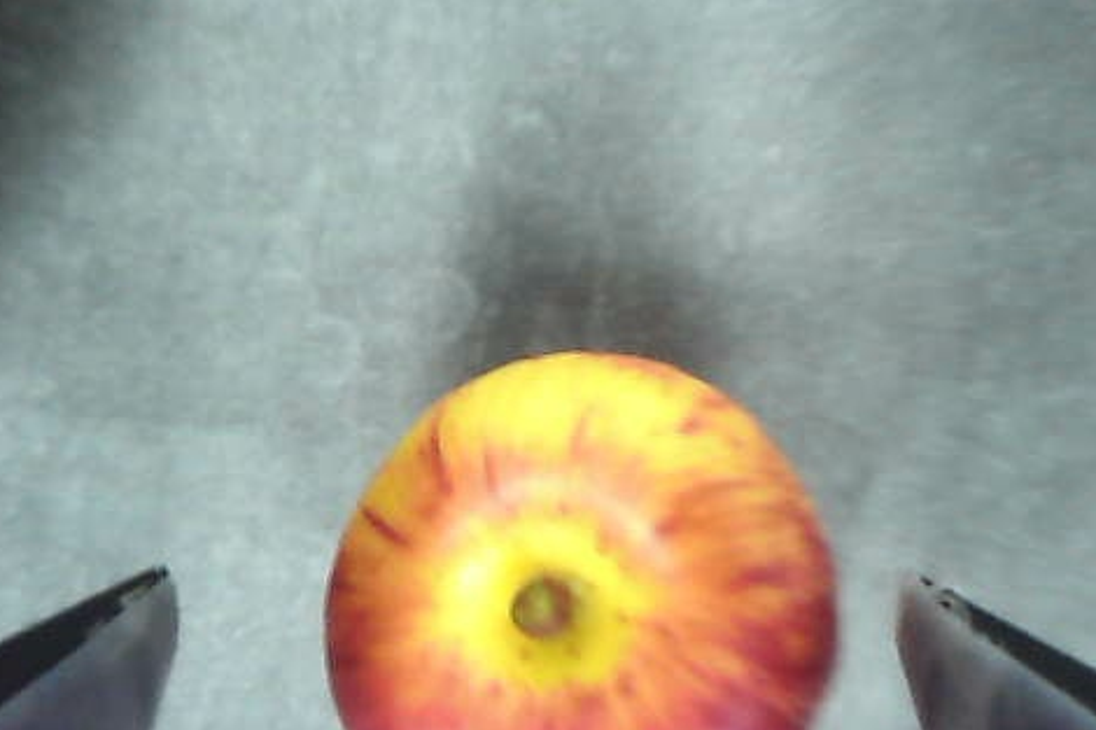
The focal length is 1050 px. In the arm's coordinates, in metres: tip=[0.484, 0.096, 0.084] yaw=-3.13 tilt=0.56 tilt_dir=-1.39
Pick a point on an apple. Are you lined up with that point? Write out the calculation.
Apple: pixel (579, 609)
Where the gripper would land: (560, 598)
Offset right in the image ≈ 0.002 m
Offset up in the image ≈ -0.001 m
Image right, in the arm's axes = (cos(yaw), sin(yaw)) = (cos(-3.13), sin(-3.13)) = (-1.000, -0.012)
Image up, in the arm's axes = (-sin(yaw), cos(yaw)) = (0.012, -1.000)
Move = offset right × image right + offset up × image up = 0.002 × (-1.000, -0.012) + (-0.001) × (0.012, -1.000) = (-0.002, 0.001) m
Target = tip + move = (0.484, 0.096) + (-0.002, 0.001) = (0.482, 0.097) m
Distance to move = √((-0.002)² + 0.001²) = 0.002 m
Lined up (within 0.02 m)? 0.002 < 0.02, so yes
